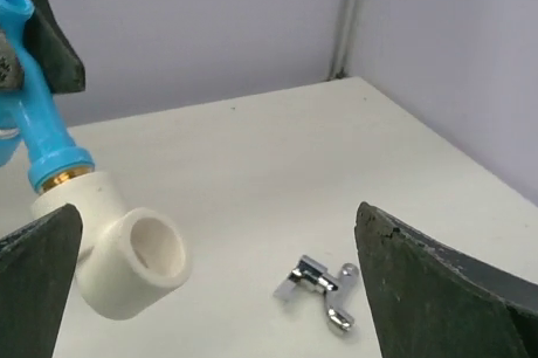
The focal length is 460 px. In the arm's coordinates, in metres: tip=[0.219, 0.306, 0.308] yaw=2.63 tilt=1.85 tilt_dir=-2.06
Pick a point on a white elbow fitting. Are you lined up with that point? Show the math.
White elbow fitting: pixel (132, 261)
Spot straight below the gripper: below the picture
Gap right in the picture ≈ -0.028 m
Gap up in the picture ≈ -0.001 m
Picture right, in the arm's axes = (cos(yaw), sin(yaw)) = (cos(2.63), sin(2.63)) = (-0.872, 0.490)
Picture up, in the arm's axes = (-sin(yaw), cos(yaw)) = (-0.490, -0.872)
Move = gap right · picture right + gap up · picture up = -0.028 · (-0.872, 0.490) + (-0.001) · (-0.490, -0.872) = (0.025, -0.013) m
Goal = tip + move = (0.219, 0.306) + (0.025, -0.013) = (0.244, 0.293) m
Distance to move = √(0.025² + (-0.013)²) = 0.028 m
Lined up (within 0.02 m)? 0.028 ≥ 0.02, so no
